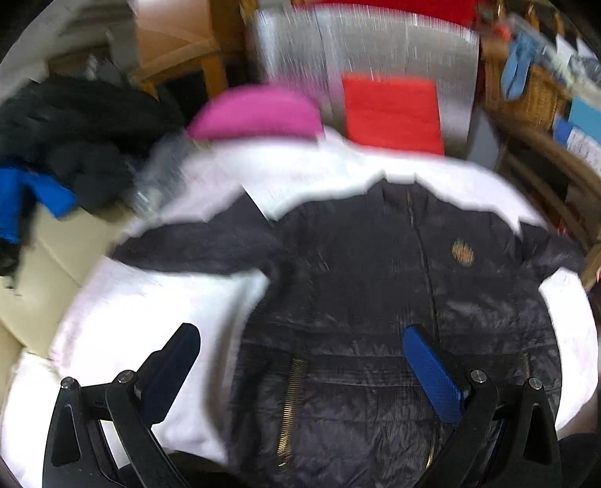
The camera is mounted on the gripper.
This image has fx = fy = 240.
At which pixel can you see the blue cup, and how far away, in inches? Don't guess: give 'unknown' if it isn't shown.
unknown
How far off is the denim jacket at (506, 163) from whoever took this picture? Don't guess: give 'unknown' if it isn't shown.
unknown
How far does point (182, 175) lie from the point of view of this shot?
25.3in
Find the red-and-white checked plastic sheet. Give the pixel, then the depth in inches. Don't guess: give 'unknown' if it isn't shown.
unknown
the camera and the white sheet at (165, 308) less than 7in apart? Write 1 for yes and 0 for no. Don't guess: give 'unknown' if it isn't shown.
0
